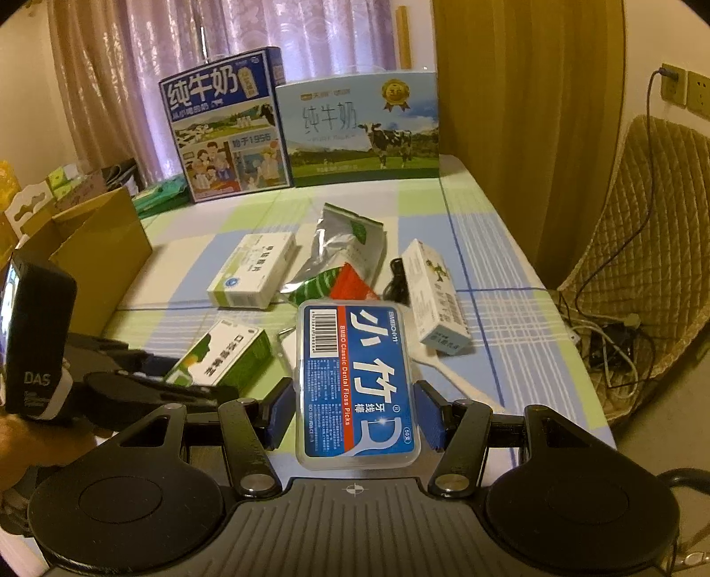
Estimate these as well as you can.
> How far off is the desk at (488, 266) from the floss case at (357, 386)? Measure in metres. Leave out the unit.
0.293
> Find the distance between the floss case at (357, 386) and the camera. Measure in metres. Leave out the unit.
0.129
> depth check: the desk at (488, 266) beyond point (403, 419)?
yep
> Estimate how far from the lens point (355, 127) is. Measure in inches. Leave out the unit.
20.1
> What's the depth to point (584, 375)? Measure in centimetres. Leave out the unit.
23.9
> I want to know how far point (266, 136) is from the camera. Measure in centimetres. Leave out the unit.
52.5
